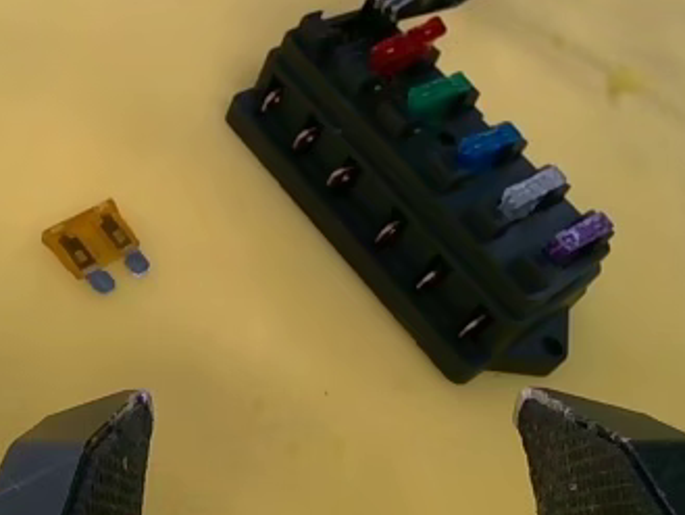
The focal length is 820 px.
1. Does the orange fuse near 96,242 appear closer to the camera than the blue fuse near 492,144 in this picture?
[A] Yes [B] No
A
2. Between the orange fuse near 96,242 and the green fuse near 438,96, what's the distance?
[A] 0.045 meters [B] 0.082 meters [C] 0.151 meters [D] 0.278 meters
B
3. Depth to the grey fuse near 536,194, please.
[A] 0.363 meters [B] 0.699 meters [C] 0.188 meters [D] 0.098 meters
C
4. What's the camera's distance to the red fuse near 407,46?
[A] 0.195 meters [B] 0.346 meters [C] 0.614 meters [D] 0.110 meters
A
5. What's the camera depth reading for the fuse box near 415,190?
[A] 0.087 meters [B] 0.186 meters
B
